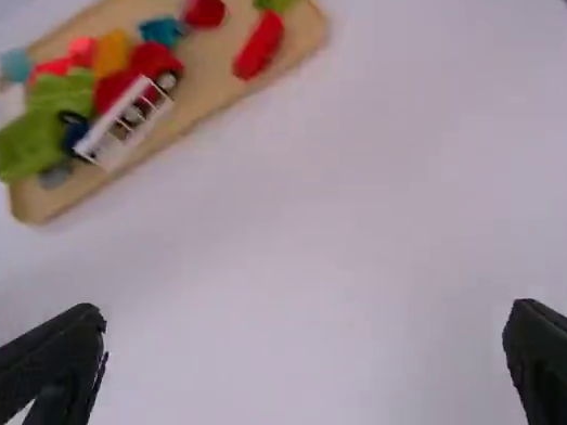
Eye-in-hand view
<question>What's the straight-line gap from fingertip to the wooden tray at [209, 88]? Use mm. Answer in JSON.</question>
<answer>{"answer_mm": 374}</answer>
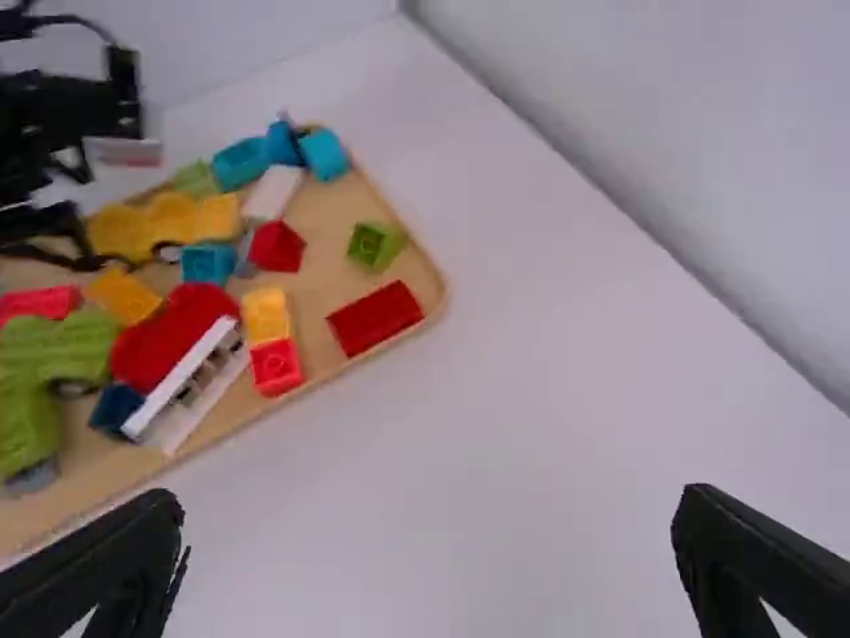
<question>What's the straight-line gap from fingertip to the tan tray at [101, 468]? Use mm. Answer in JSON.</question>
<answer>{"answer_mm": 356}</answer>
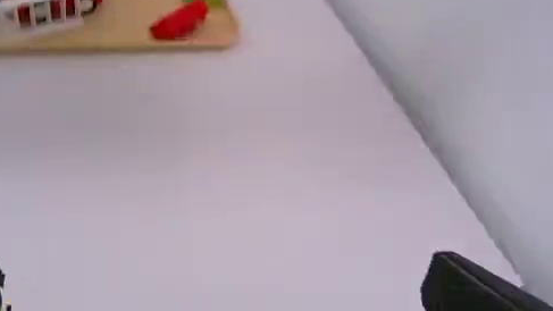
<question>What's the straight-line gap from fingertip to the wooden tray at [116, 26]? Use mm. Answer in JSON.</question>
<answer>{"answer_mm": 429}</answer>
